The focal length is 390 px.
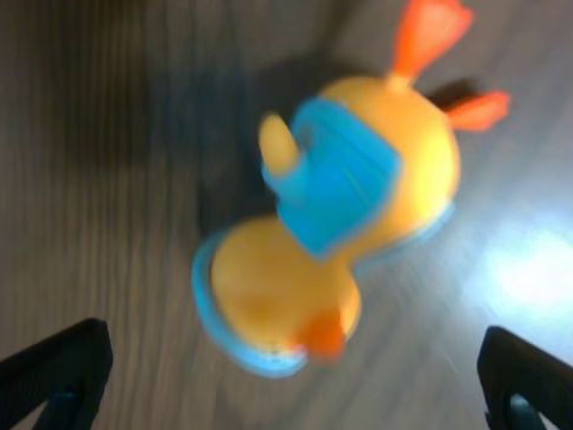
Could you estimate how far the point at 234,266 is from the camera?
0.129 metres

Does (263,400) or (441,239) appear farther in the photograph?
(263,400)

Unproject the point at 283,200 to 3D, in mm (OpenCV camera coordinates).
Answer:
(-1, -4, 110)

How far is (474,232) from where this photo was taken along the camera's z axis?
5.79 inches

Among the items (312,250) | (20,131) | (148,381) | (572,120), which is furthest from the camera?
(148,381)

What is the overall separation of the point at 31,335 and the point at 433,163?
7.89 inches

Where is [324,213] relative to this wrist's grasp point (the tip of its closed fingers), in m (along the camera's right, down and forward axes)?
(0.010, -0.035, 0.009)

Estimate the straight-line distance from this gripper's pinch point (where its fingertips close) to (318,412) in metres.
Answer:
0.102

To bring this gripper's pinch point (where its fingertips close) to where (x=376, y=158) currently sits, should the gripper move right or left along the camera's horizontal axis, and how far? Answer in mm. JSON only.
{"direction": "right", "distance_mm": 22}

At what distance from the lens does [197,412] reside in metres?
0.188

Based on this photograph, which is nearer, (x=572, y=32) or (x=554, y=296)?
(x=572, y=32)

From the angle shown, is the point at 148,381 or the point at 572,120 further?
the point at 148,381

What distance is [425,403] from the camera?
0.169 m

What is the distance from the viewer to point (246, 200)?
15.6 cm

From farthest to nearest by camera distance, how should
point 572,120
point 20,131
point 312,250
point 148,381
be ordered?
point 148,381 → point 20,131 → point 572,120 → point 312,250

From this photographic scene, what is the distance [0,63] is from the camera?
0.157 metres

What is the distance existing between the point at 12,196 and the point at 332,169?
15.2 centimetres

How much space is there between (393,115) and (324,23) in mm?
54

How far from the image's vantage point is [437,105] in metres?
0.137

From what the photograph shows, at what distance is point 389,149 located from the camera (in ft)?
0.320

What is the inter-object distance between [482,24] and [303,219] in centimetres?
9.2

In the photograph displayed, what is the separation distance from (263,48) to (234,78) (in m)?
0.015

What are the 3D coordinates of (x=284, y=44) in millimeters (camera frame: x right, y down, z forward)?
(-1, -61, 139)

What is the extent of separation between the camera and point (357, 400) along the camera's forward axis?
17.3 cm

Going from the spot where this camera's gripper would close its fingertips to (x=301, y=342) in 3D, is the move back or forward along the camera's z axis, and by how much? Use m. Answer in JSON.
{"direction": "forward", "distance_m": 0.027}

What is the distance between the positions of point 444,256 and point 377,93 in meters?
0.076

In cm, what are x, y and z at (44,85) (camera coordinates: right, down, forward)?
(-9.8, -5.3, 15.6)
